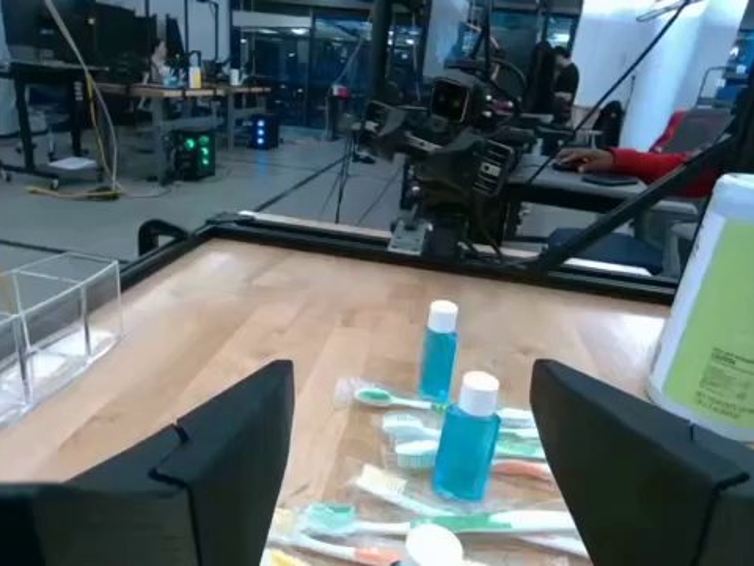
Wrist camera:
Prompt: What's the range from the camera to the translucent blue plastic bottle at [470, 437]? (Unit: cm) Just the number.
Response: 31.8

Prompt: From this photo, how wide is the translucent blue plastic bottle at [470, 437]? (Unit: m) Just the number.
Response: 0.033

